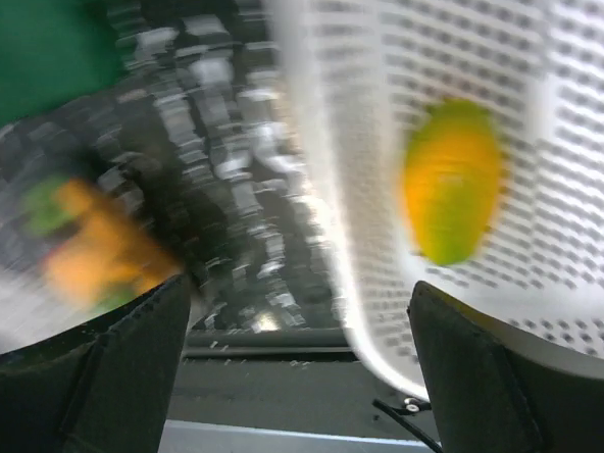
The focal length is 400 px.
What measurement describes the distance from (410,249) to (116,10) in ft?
0.937

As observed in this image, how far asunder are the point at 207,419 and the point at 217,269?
0.864 feet

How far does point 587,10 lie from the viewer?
219 millimetres

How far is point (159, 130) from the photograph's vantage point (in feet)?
1.128

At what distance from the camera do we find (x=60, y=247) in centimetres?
35.7

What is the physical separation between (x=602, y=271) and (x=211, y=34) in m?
0.330

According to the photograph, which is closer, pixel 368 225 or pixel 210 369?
pixel 368 225

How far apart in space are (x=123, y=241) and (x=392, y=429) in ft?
1.123

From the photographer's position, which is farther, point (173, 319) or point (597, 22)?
point (597, 22)

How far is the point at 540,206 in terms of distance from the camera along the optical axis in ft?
0.902

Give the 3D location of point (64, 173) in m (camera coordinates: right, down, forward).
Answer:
(-0.213, -0.047, 0.357)

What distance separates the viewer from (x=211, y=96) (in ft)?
1.033

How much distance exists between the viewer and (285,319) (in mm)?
409

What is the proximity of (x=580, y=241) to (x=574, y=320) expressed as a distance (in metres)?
0.065

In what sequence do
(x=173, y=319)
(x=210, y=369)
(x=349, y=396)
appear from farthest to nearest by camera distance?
(x=210, y=369)
(x=349, y=396)
(x=173, y=319)

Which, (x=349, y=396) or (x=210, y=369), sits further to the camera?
(x=210, y=369)

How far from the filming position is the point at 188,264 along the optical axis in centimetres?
41.2

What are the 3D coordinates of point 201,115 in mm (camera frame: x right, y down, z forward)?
(-82, -90, 326)

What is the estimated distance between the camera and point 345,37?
0.211 m

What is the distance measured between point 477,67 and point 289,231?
19.0cm

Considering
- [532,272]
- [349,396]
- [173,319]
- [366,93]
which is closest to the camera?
[173,319]

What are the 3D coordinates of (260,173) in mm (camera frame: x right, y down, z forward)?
(-34, -44, 335)

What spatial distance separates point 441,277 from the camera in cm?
32.4
